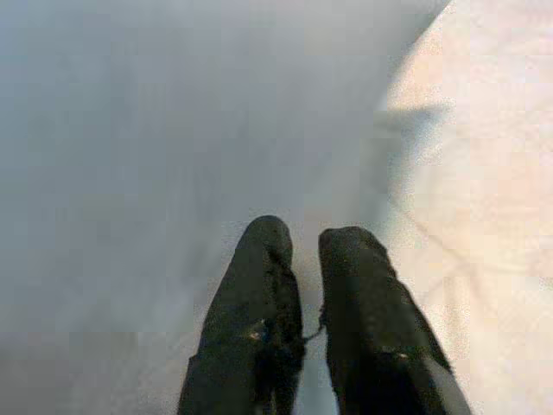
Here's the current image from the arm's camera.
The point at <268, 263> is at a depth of 73mm.
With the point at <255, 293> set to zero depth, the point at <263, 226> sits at 23mm.
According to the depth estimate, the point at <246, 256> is 76mm from the camera.
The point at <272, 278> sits 69mm from the camera.
